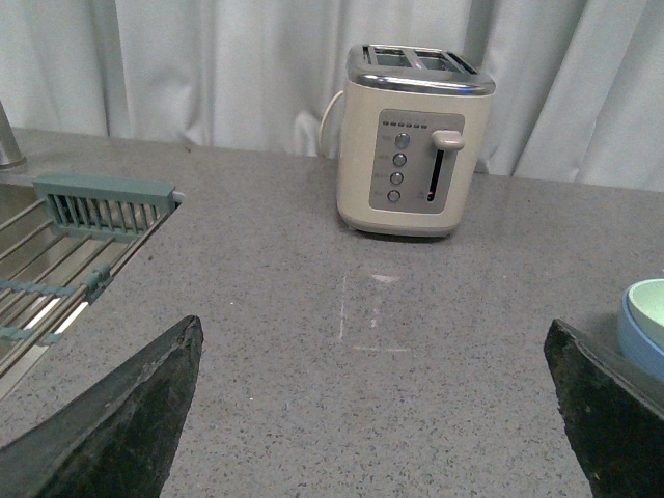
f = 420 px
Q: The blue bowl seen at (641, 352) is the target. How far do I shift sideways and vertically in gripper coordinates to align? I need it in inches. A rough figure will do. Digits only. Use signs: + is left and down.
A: (-9, 6)
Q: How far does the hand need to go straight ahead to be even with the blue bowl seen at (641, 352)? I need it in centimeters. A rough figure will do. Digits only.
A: 15
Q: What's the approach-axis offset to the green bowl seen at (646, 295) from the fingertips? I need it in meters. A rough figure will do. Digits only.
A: 0.22
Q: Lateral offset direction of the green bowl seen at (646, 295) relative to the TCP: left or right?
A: right
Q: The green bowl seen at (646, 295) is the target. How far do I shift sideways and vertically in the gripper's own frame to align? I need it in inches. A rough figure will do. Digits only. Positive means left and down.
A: (-11, 6)
